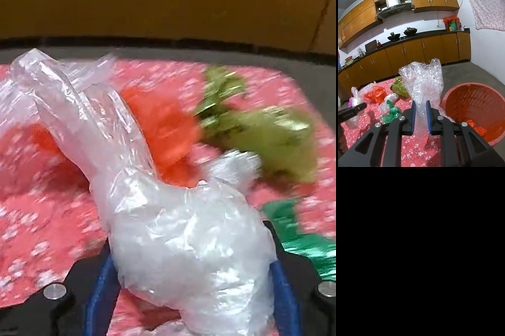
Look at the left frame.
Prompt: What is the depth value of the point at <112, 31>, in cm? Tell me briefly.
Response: The depth of the point at <112, 31> is 143.9 centimeters.

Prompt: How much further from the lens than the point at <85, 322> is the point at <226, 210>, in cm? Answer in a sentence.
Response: Relative to the point at <85, 322>, the point at <226, 210> is further back by 3.3 centimeters.

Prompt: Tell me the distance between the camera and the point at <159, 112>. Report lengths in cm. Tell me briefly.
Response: The point at <159, 112> is at a depth of 22.0 centimeters.

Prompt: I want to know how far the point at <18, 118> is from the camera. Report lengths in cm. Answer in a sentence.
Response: From where the picture was taken, the point at <18, 118> is about 20.7 centimeters away.

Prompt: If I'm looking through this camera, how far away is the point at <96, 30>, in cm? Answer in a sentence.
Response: The camera sees the point at <96, 30> at a depth of 142.2 centimeters.

